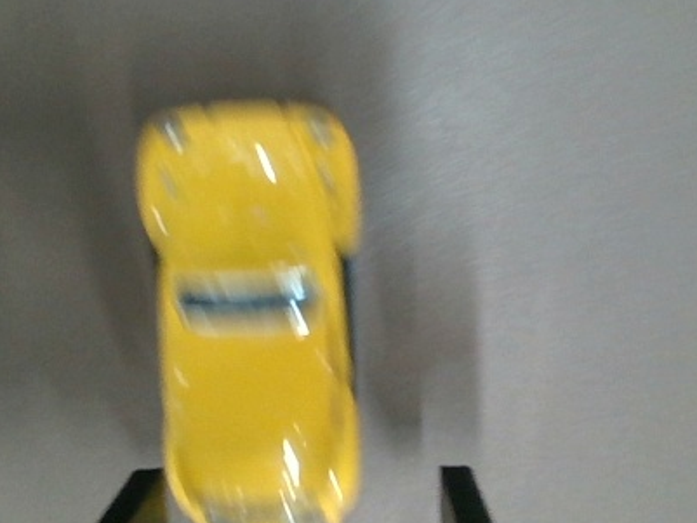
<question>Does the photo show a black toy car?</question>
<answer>No.</answer>
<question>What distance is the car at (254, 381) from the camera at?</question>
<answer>The car at (254, 381) is at a depth of 13.5 centimeters.</answer>
